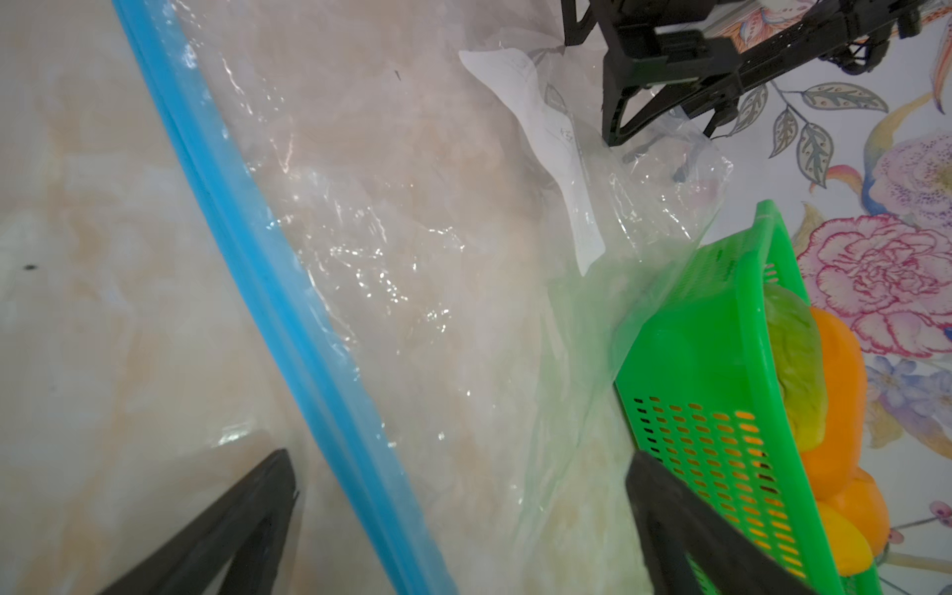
Input: Should the hand be moved left or right to match up with the green basket at [699, 391]?
Output: Right, as far as I can tell.
Input: What's the along-axis gap between the gripper tips and the green basket at [699, 391] in cm?
Output: 9.0 centimeters.
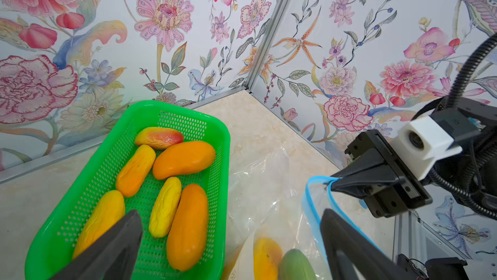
Input: Should the hand be moved left or right to match up with the green basket at [51, 248]?
Output: Left, as far as I can tell.
Input: What's the along-axis gap between the gripper tips and the green basket at [51, 248] in cm?
Output: 8.5 centimeters.
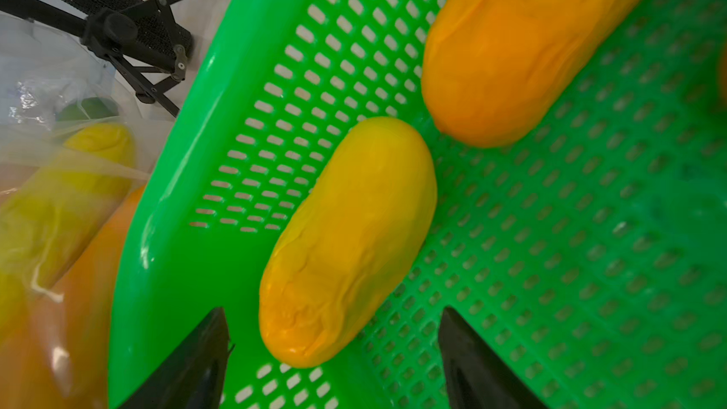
Input: Should the hand be moved left or right to match up with the basket at [590, 249]?
Output: Right, as far as I can tell.
Input: What's the along-axis gap between the gripper tips and the yellow mango at [352, 238] in cm?
Output: 2.5 centimeters.
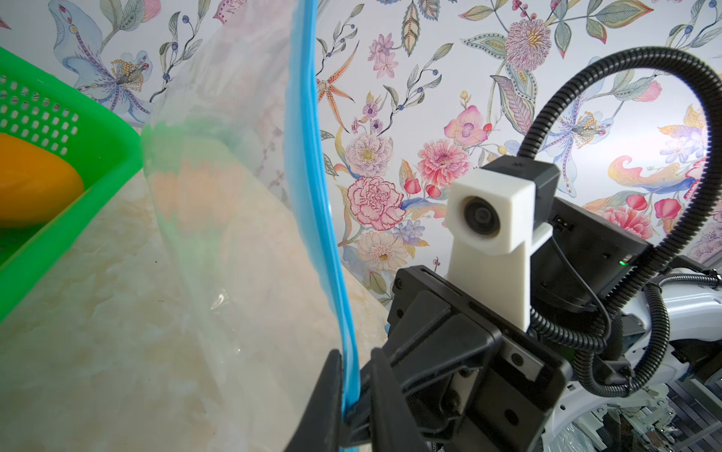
Input: Should the hand be moved left or right to match up with the green basket at [64, 116]?
Output: Left, as far as I can tell.
Input: What's the along-axis gap between the gripper tips and the green basket at [64, 116] in cm?
Output: 21.5 centimeters.
